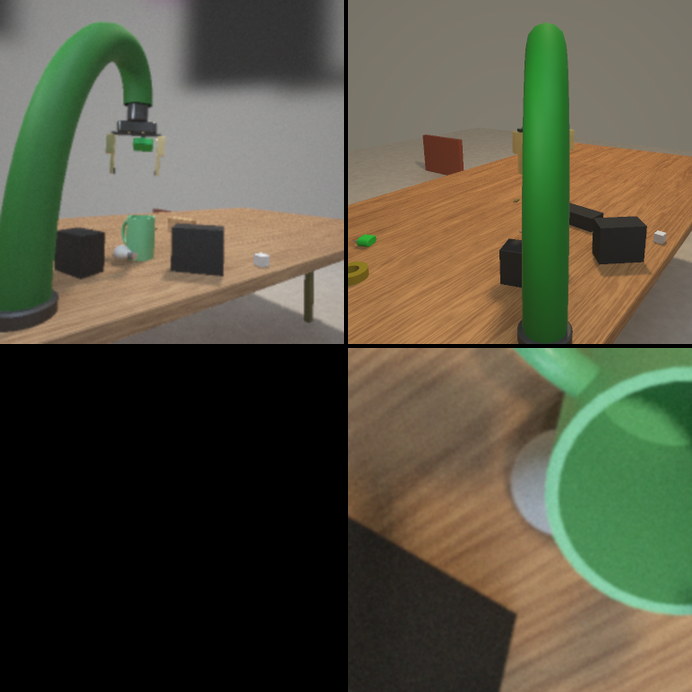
**How much distance separates the camera from the point at 466,458 in cm? Return JSON.**
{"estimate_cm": 30.9}

**What is the true 3D distance from the block at pixel 361,680 to the mug at pixel 675,451 in cm? Return JSON.**
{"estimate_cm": 12.7}

**Of the block at pixel 361,680 and the point at 581,357, is the latter farther from the camera? Return JSON.**
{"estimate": false}

**Estimate the camera's range to the mug at pixel 675,451. (Unit: cm) Return JSON.**
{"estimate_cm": 28.6}

**How long would a straight line from the point at 401,672 to the point at 535,419 be in cm? Return JSON.**
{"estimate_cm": 9.6}

